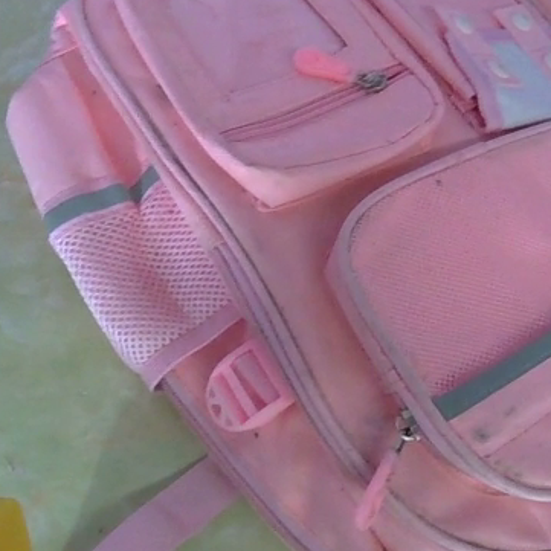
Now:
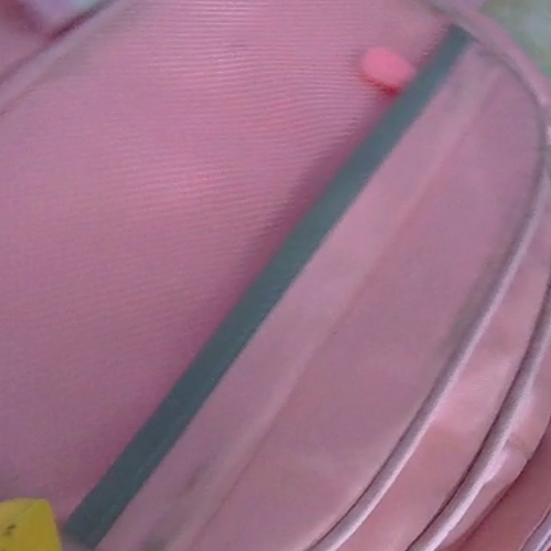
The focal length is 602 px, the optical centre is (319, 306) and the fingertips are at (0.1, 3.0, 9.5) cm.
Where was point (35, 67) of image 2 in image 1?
[480, 148]
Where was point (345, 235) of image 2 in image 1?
out of view
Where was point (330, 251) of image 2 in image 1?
out of view
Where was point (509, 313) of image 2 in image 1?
out of view
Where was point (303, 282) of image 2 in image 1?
out of view
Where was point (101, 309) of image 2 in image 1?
[479, 295]
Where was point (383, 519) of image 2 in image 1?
out of view
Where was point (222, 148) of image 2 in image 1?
out of view
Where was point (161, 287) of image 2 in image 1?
[511, 299]
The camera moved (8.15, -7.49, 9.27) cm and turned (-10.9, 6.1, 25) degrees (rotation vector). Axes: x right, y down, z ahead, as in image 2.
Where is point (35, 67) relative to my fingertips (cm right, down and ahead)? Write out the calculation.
Same point in image 1: (480, 148)
Lens distortion: small
Corrected for the turn = (480, 148) rotated by (10.9, -6.1, -25) degrees = (313, -20)
Shift in x = 313 - 35 = 278 px
Pixels from centre = 313 - 319 = -6 px
Depth = (focal length * move right - pixels from centre * move ahead) / shift = (602 * 8.15 - (-6) * 9.27) / 278 = (4906.3 - (-55.62)) / 278 = 4961.92 / 278 = 17.8 cm
Right of the camera = (x - centre x) * depth / focal length = (35 - 319) * 17.8 / 602 = -8.4 cm
Down from the camera = (y - centre y) * depth / focal length = (67 - 306) * 17.8 / 602 = -7.1 cm
From the fingertips = (right, down, depth) - fingertips = (-8.4, -7.1, 17.8) - (0.1, 3.0, 9.5) = (-8.5, -10.1, 8.3) cm
Is that point where the fingertips would close? no
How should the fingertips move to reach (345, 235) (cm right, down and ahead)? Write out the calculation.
Same point in image 1: out of view, so can't triangulate
Depth by eye ~ 17.7 cm
Right of the camera = (x - centre x) * depth / focal length = (345 - 319) * 17.7 / 602 = 0.8 cm
Down from the camera = (y - centre y) * depth / focal length = (235 - 306) * 17.7 / 602 = -2.1 cm
From the fingertips = (right, down, depth) - fingertips = (0.8, -2.1, 17.7) - (0.1, 3.0, 9.5) = (0.7, -5.1, 8.2) cm
Is that point where the fingertips would close? no
